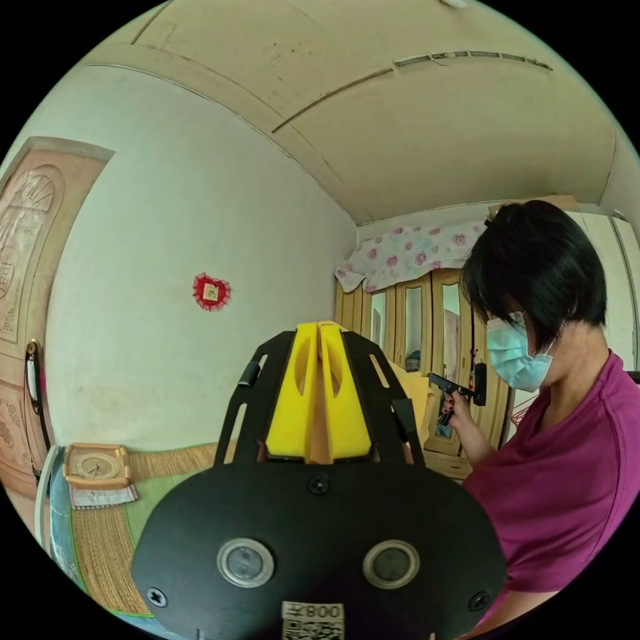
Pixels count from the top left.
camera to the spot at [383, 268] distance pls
About 2.24 m.

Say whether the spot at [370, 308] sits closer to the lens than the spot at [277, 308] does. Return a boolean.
False

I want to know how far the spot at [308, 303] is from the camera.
About 2.17 m.

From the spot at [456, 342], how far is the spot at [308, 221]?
About 2.07 m.

